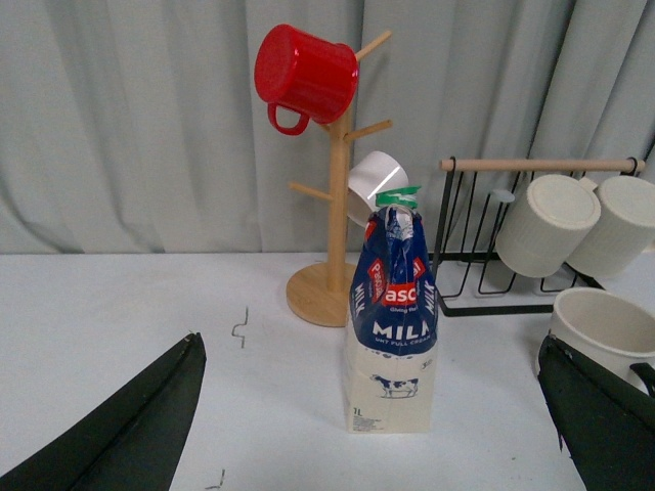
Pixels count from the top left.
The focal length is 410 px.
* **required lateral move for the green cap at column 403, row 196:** right
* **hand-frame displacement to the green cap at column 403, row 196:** right: 5 cm, down: 4 cm, forward: 20 cm
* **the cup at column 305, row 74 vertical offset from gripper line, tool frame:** up: 3 cm
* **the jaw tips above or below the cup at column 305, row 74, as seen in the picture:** below
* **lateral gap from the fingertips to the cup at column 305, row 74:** left: 3 cm
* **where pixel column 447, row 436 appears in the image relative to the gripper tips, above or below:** below
